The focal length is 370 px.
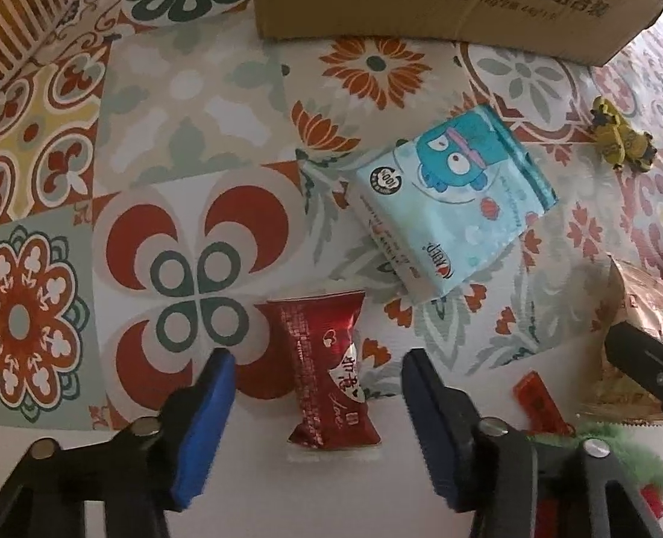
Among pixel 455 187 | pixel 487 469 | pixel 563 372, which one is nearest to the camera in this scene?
pixel 487 469

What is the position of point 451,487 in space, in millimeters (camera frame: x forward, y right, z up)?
(70, 27, -49)

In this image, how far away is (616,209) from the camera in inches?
6.45

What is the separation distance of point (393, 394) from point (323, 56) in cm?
15.6

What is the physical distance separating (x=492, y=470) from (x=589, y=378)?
12.4cm

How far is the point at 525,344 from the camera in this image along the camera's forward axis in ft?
0.47

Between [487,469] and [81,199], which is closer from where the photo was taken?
[487,469]

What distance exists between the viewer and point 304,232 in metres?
0.14

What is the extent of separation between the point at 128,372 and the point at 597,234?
9.09 inches

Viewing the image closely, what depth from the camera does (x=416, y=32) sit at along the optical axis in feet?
0.52

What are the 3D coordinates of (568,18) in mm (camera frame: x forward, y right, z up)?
(136, 131, 135)

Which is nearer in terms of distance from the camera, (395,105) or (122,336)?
(122,336)

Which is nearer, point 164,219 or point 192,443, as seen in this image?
point 192,443

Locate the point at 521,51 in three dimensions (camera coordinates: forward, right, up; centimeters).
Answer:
(17.6, 11.7, 13.2)

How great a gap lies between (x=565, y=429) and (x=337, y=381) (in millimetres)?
115

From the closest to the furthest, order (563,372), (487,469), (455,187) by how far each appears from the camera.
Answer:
(487,469) → (455,187) → (563,372)

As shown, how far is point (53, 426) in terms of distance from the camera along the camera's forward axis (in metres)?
0.12

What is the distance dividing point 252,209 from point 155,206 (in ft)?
0.14

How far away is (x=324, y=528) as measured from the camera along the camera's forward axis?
12.4 centimetres

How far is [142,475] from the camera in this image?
0.191ft

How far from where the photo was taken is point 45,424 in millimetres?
117

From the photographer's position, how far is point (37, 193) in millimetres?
134

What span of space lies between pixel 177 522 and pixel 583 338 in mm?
201
